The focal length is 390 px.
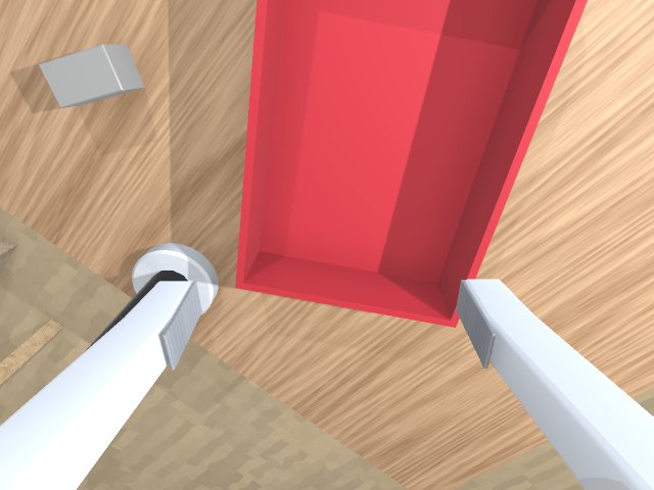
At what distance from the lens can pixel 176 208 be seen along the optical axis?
0.397 meters

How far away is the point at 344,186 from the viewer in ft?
1.218

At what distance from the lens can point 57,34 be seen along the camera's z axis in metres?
0.332

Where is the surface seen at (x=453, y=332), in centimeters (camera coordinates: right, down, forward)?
(14.5, 10.0, 44.2)

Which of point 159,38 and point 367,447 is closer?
point 159,38

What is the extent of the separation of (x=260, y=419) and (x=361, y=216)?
4.949 feet

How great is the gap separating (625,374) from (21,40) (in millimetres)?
709

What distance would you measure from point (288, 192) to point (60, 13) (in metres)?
0.242

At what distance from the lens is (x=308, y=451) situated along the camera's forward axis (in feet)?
5.619

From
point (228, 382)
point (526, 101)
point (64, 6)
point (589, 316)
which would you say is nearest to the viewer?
point (526, 101)

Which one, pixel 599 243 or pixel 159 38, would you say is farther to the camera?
pixel 599 243

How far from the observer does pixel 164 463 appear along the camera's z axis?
182.1cm

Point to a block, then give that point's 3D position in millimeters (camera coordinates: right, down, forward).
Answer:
(92, 75), at (-188, -137, 309)

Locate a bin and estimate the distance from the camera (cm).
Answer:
(389, 144), 35.1 cm

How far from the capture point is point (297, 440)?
1.685 meters

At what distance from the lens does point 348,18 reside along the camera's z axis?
0.310 meters

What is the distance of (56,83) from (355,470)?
1.872m

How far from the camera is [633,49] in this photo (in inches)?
12.15

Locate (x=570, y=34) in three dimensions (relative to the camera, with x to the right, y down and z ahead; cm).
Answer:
(15.8, -13.7, 25.0)
